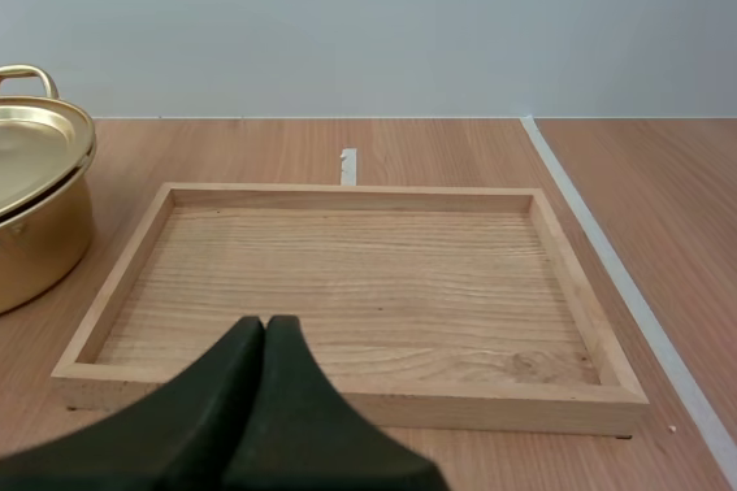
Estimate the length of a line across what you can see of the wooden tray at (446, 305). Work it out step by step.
Real size ≈ 26.0 cm
Opposite edges: (100, 293), (604, 313)
Size in the image = √((604 − 100)² + (313 − 293)²) = 504 px
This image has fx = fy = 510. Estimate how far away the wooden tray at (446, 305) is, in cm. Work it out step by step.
Distance from the camera = focal length × real size ÷ size in the image = 510 × 26.0 ÷ 504 = 26.3 cm
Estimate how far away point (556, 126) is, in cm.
45.6
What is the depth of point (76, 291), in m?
0.304
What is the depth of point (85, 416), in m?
0.237
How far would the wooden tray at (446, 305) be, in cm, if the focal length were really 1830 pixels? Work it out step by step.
Distance from the camera = focal length × real size ÷ size in the image = 1830 × 26.0 ÷ 504 = 94.4 cm
